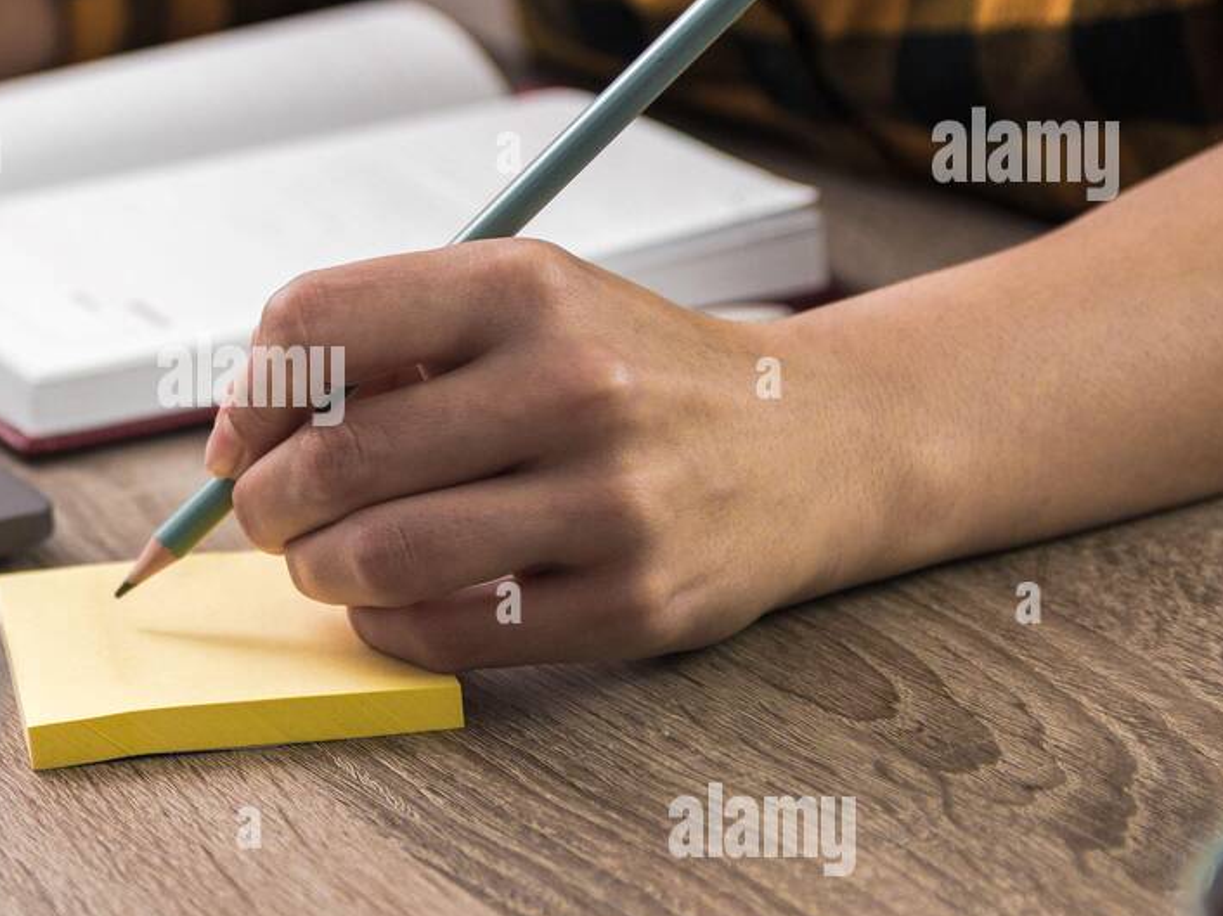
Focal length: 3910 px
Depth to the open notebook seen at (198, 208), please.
86.9 cm

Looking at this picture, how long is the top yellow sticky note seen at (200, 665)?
7.7 cm

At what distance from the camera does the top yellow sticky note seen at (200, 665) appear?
66.6 cm

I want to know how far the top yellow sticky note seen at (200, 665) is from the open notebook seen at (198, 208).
22.2 cm

